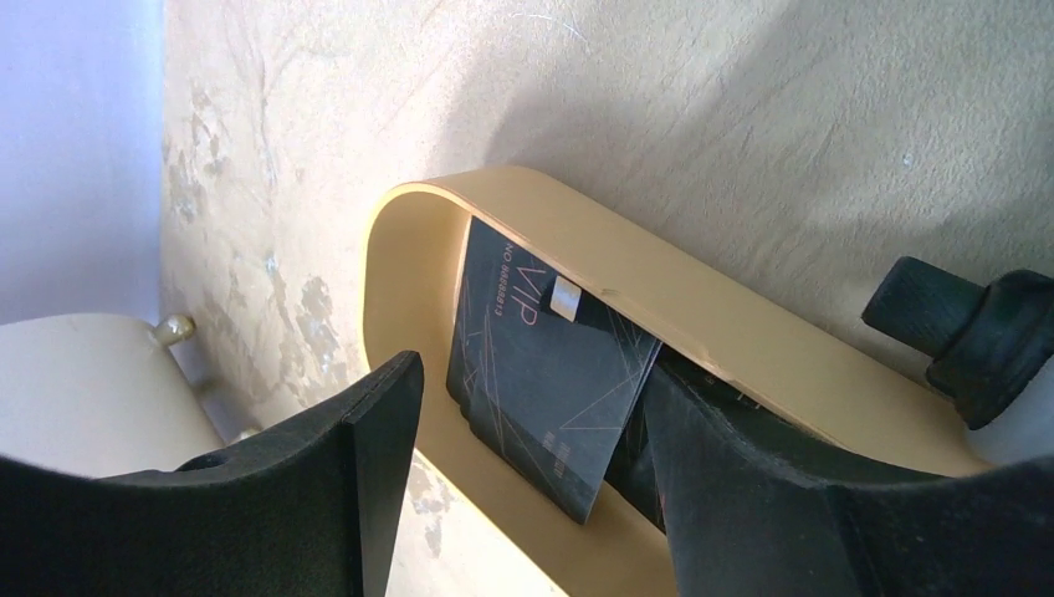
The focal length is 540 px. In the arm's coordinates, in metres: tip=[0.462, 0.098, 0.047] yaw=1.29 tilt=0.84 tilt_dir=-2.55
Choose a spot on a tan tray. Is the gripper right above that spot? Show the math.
Tan tray: pixel (796, 370)
Where the gripper would land: (555, 349)
Gap right in the picture ≈ 0.065 m
Gap up in the picture ≈ 0.020 m, after correcting for the viewing angle (in raw pixels, the point is below the landing spot)
Picture right, in the arm's axes = (cos(yaw), sin(yaw)) = (cos(1.29), sin(1.29)) = (0.277, 0.961)
Picture up, in the arm's axes = (-sin(yaw), cos(yaw)) = (-0.961, 0.277)
Move = gap right × picture right + gap up × picture up = 0.065 × (0.277, 0.961) + 0.020 × (-0.961, 0.277) = (-0.001, 0.068) m
New position = tip + move = (0.462, 0.098) + (-0.001, 0.068) = (0.461, 0.166) m
Length of the move = √((-0.001)² + 0.068²) = 0.068 m
Lined up (within 0.02 m)? 0.068 ≥ 0.02, so no
